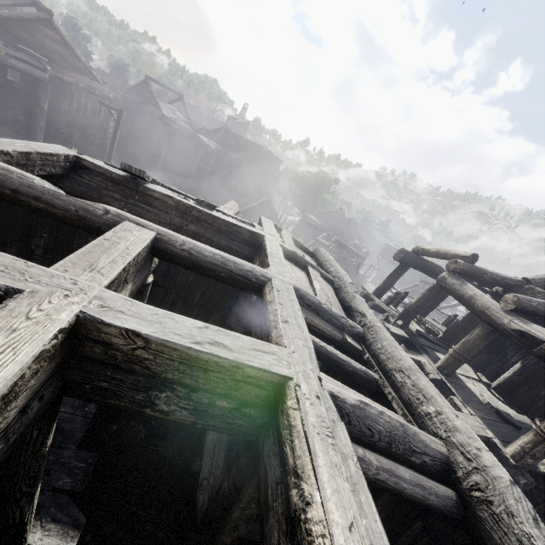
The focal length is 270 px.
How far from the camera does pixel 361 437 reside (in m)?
2.54

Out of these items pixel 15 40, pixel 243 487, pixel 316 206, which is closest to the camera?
pixel 243 487

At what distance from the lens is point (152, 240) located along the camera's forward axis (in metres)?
3.68

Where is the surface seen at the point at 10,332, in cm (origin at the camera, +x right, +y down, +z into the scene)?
(-149, 34, 155)

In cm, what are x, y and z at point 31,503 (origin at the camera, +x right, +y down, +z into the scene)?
(-219, 209, 247)

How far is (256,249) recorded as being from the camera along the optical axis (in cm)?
661

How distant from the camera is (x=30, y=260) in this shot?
6125 millimetres

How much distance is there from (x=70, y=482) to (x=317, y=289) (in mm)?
4784

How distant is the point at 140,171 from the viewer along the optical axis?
18.1 ft

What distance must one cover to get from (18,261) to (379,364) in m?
4.53

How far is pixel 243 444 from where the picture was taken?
290 cm

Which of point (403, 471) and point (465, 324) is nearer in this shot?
point (403, 471)

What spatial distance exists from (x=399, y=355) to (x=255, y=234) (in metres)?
3.94

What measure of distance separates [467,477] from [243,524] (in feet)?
7.72

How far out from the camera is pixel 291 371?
243cm

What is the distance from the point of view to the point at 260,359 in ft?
7.77

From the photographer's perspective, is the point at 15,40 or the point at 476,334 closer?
the point at 476,334

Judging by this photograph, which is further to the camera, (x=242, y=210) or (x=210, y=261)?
(x=242, y=210)

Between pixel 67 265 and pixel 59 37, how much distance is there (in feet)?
85.5

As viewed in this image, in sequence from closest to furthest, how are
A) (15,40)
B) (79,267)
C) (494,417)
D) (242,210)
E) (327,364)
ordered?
(79,267), (327,364), (494,417), (15,40), (242,210)

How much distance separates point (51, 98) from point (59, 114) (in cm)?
105

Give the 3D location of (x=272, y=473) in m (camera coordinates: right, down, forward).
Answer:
(0.00, 1.52, 2.06)

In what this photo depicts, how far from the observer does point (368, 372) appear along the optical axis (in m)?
4.07
